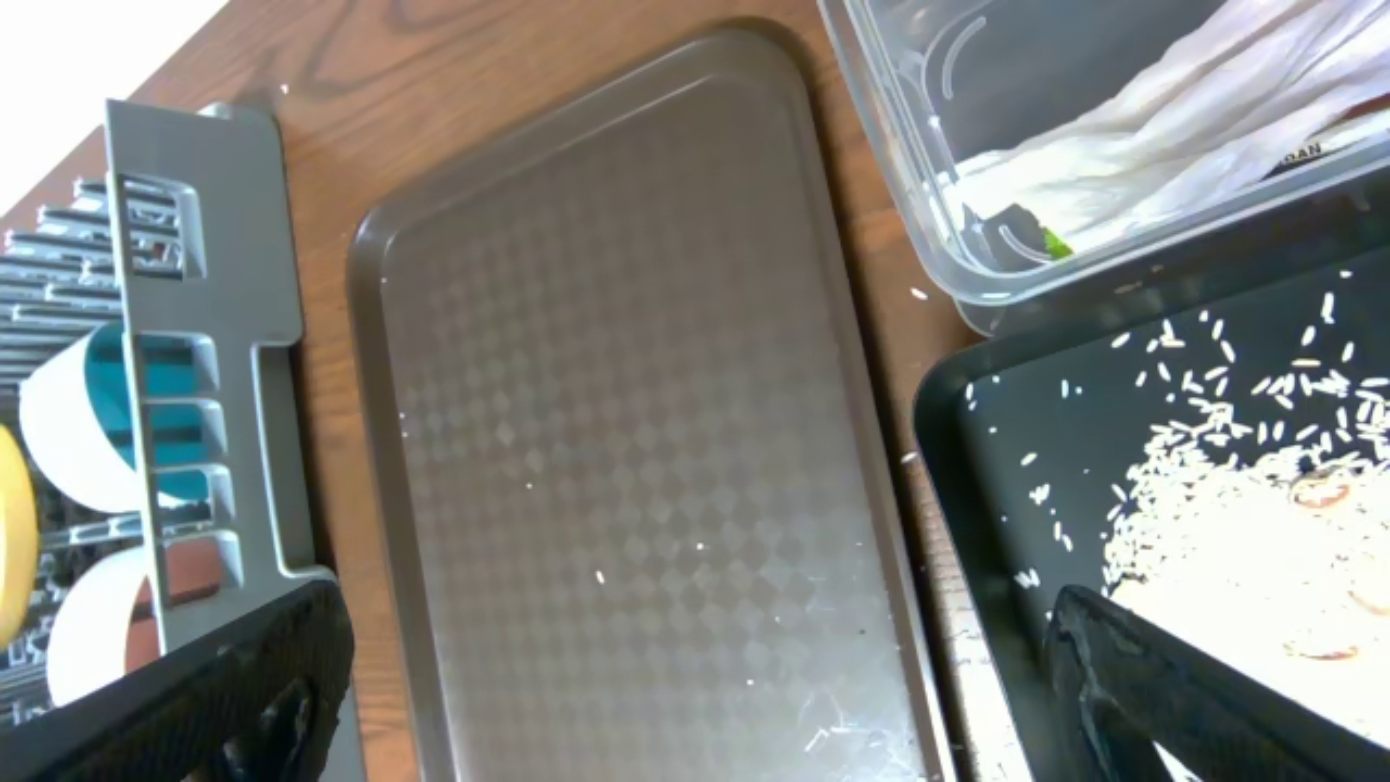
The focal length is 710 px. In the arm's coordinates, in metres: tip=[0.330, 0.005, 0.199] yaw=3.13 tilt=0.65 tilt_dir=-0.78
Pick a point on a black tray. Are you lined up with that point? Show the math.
Black tray: pixel (987, 426)
Where the gripper would land if it went straight down: (923, 492)
Gap right in the picture ≈ 0.017 m
Gap up in the picture ≈ 0.021 m
Picture right, in the arm's axes = (cos(yaw), sin(yaw)) = (cos(3.13), sin(3.13)) = (-1.000, 0.012)
Picture up, in the arm's axes = (-sin(yaw), cos(yaw)) = (-0.012, -1.000)
Move = gap right · picture right + gap up · picture up = 0.017 · (-1.000, 0.012) + 0.021 · (-0.012, -1.000) = (-0.017, -0.021) m
Target = tip + move = (0.330, 0.005) + (-0.017, -0.021) = (0.313, -0.016) m
Length of the move = √((-0.017)² + (-0.021)²) = 0.027 m
Lined up (within 0.02 m)? 0.027 ≥ 0.02, so no
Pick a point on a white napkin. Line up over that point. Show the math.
White napkin: pixel (1217, 98)
Where the gripper would land if it went straight down: (923, 492)
Gap right in the picture ≈ 0.084 m
Gap up in the picture ≈ 0.121 m
Picture right, in the arm's axes = (cos(yaw), sin(yaw)) = (cos(3.13), sin(3.13)) = (-1.000, 0.012)
Picture up, in the arm's axes = (-sin(yaw), cos(yaw)) = (-0.012, -1.000)
Move = gap right · picture right + gap up · picture up = 0.084 · (-1.000, 0.012) + 0.121 · (-0.012, -1.000) = (-0.085, -0.120) m
Target = tip + move = (0.330, 0.005) + (-0.085, -0.120) = (0.245, -0.115) m
Length of the move = √((-0.085)² + (-0.120)²) = 0.147 m
Lined up already (within 0.02 m)? 0.147 ≥ 0.02, so no
